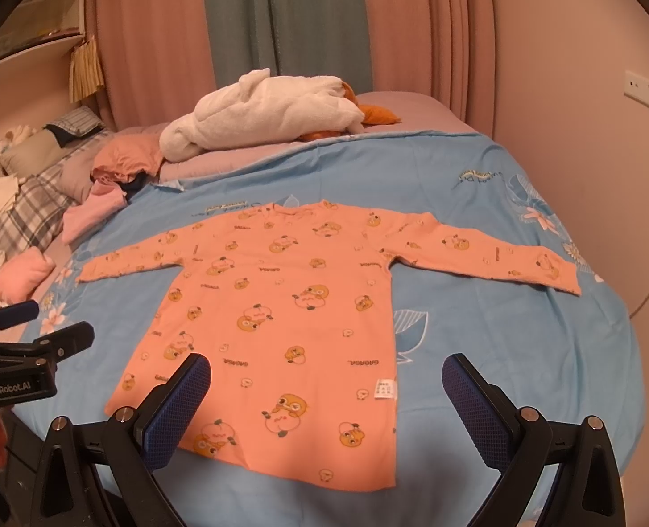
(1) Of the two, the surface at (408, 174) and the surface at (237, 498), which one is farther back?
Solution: The surface at (408, 174) sits farther back.
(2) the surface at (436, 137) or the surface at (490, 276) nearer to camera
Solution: Should be the surface at (490, 276).
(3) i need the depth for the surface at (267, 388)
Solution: Close to 10.4 in.
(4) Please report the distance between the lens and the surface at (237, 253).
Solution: Roughly 17.8 in from the viewpoint.
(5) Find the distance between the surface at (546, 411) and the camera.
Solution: It's 7.6 in away.
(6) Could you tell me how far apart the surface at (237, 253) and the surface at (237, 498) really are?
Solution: Approximately 14.5 in.
